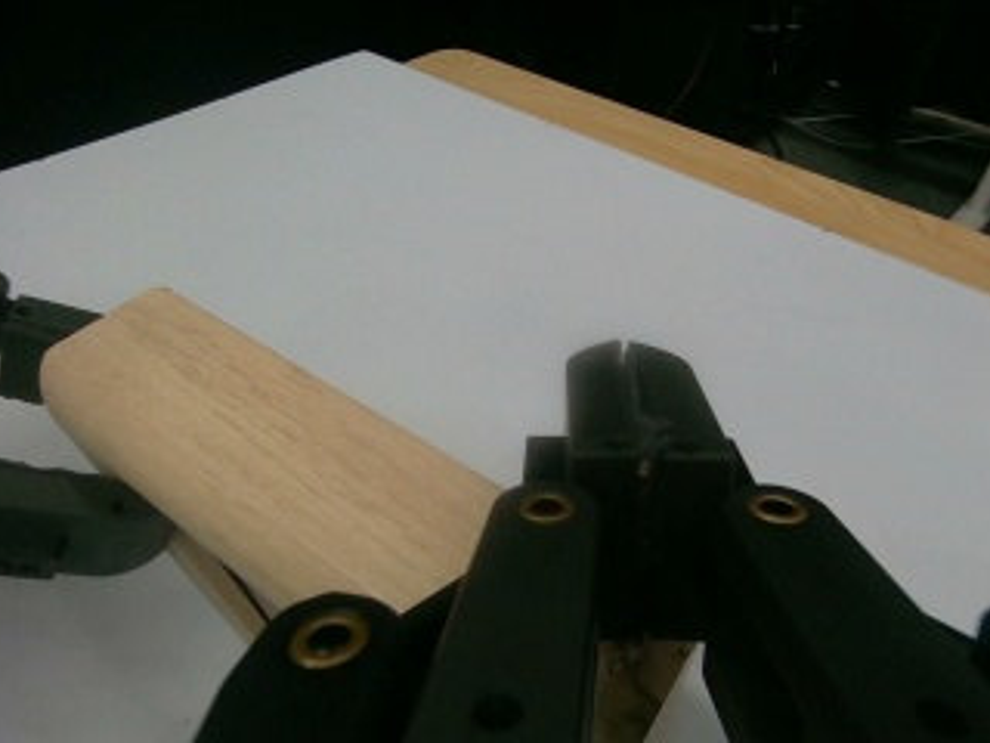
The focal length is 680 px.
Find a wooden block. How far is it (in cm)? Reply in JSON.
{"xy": [332, 506], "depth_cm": 10.6}
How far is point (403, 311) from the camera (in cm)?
31.6
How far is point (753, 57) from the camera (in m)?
1.615
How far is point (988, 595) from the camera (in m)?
0.220
